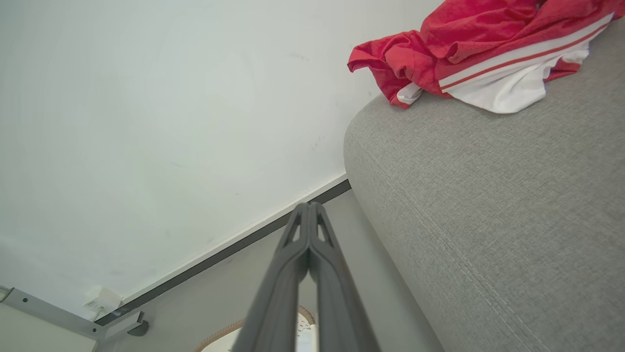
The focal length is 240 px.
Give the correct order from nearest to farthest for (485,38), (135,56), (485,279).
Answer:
1. (485,279)
2. (485,38)
3. (135,56)

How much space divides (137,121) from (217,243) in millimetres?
452

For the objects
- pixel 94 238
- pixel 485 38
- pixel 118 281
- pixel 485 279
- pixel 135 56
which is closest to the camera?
pixel 485 279

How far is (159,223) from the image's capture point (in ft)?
2.473

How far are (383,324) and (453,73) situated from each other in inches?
17.91

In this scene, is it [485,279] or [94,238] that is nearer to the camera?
[485,279]

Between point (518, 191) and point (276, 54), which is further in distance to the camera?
point (276, 54)

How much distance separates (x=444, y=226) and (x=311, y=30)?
53.9 cm

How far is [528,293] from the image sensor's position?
0.485ft

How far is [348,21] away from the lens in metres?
0.546

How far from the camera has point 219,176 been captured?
2.307 ft

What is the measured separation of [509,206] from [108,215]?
3.074ft

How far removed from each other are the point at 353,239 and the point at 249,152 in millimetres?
384

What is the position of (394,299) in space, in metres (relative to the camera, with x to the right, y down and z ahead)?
(0.175, 0.223, 0.500)

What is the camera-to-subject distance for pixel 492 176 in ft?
0.639

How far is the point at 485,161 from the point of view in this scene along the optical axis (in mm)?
206

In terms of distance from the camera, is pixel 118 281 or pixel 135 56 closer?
pixel 135 56

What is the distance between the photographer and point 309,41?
55.5 centimetres

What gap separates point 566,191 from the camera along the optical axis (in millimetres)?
155

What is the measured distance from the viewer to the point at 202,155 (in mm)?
660

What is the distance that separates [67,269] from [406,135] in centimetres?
113.8

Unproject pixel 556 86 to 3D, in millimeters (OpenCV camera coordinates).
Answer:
(219, -97, 200)

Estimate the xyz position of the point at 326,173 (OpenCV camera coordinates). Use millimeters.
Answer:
(47, -69, 766)
